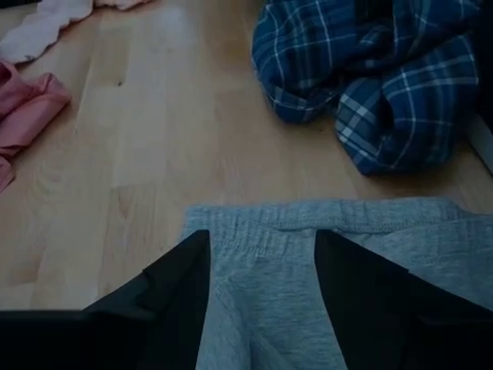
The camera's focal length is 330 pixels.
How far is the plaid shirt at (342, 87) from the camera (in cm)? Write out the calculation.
True size ≈ 13.5 cm
Endpoints: (263, 87), (476, 87)
Size in pixels = 476 − 263 = 213 px
Depth = focal length × true size ÷ size in pixels = 330 × 13.5 ÷ 213 = 20.9 cm
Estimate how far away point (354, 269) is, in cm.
7.8
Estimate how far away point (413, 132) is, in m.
0.188
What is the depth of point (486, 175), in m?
0.219
